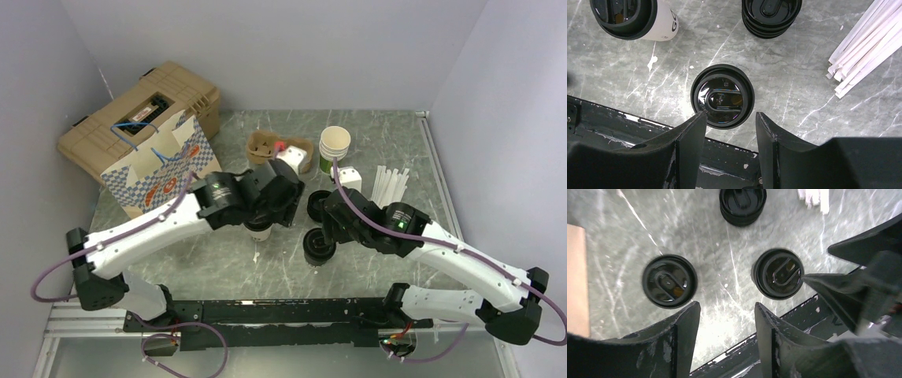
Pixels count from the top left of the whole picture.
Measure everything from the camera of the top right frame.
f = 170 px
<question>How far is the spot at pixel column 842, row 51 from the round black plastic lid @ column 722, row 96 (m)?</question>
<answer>0.246 m</answer>
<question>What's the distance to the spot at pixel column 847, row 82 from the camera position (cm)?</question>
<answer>31.1 cm</answer>
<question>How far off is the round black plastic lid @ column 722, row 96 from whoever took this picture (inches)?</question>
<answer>8.6 in</answer>
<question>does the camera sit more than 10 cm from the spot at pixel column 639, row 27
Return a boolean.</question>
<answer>true</answer>
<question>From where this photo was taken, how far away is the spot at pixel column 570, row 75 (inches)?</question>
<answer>14.5 in</answer>
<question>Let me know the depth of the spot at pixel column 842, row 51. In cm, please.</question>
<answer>31.3 cm</answer>
